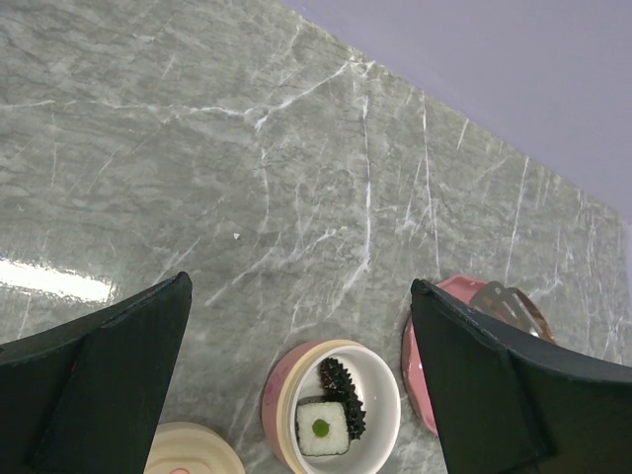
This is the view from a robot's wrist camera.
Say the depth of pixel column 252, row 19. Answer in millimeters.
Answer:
402 mm.
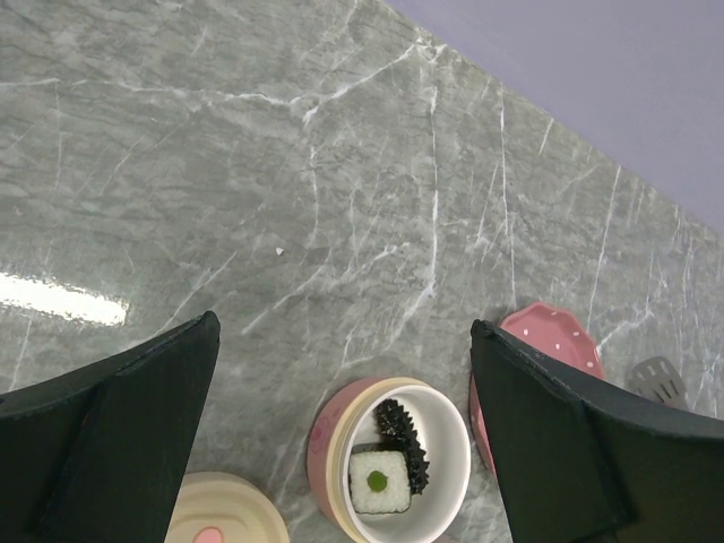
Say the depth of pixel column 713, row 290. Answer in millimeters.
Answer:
719 mm.
